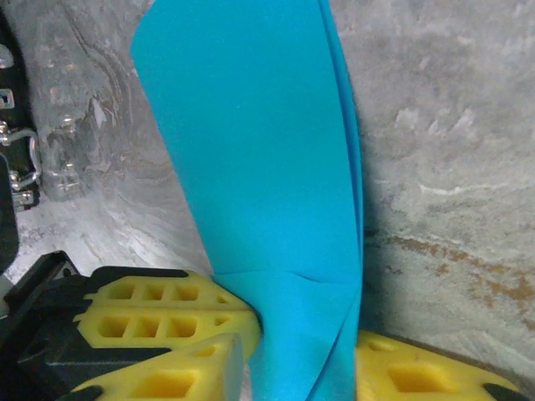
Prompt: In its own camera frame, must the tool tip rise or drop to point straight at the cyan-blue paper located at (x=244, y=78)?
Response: Up

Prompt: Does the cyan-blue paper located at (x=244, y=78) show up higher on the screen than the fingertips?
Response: Yes

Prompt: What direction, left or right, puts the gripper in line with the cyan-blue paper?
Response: Left

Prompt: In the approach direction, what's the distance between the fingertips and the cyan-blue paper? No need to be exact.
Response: 4 cm

